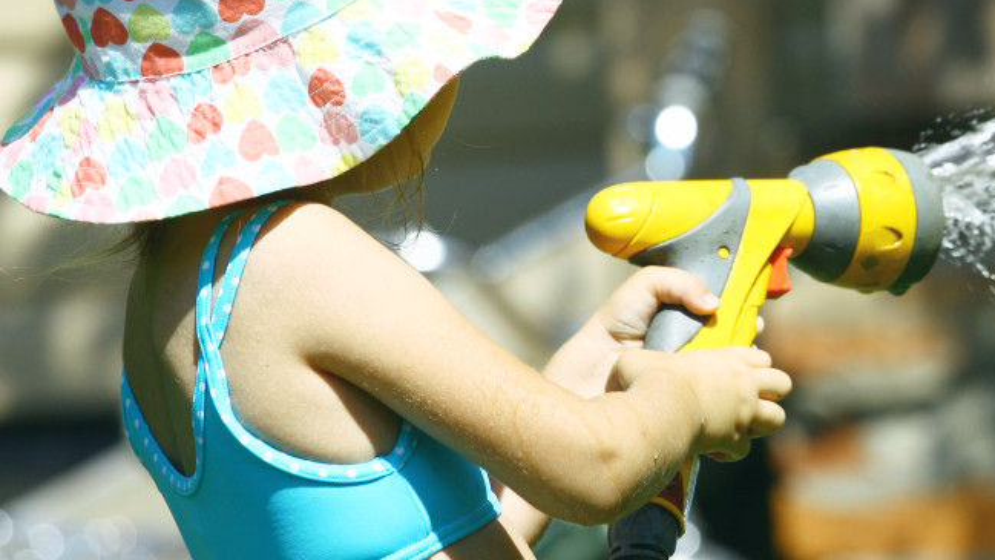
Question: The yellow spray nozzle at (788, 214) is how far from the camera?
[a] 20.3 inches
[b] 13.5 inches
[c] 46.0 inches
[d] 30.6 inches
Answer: c

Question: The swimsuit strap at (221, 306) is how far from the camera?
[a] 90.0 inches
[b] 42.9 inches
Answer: b

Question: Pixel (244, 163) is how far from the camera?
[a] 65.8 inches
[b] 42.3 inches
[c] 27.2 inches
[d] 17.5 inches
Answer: b

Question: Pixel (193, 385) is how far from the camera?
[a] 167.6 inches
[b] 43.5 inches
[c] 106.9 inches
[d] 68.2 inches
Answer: b

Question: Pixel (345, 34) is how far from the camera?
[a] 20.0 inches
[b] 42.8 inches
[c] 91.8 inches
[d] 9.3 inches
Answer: b

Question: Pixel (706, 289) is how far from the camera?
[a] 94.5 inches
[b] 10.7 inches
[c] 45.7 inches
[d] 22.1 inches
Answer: c

